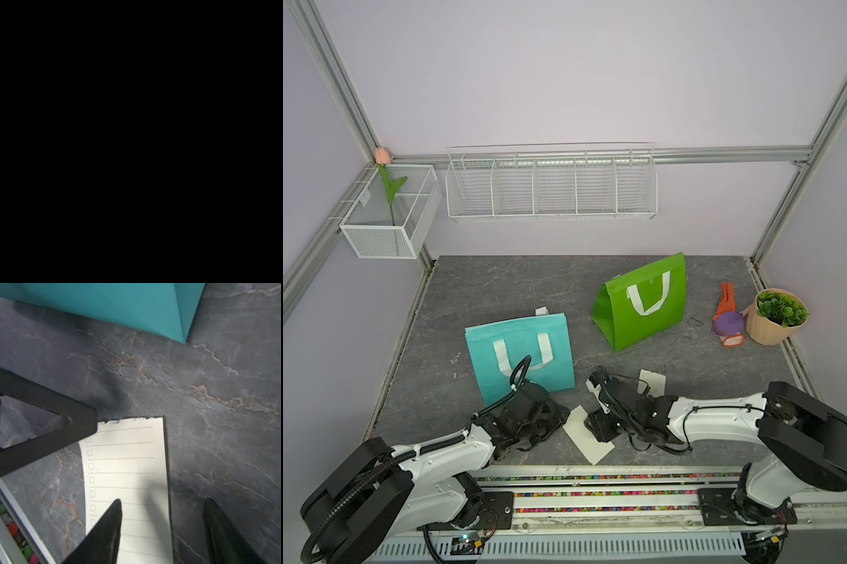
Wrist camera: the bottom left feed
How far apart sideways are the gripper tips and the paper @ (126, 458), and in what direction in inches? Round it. 1 inch left.
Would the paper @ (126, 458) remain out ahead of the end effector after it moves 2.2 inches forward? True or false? False.
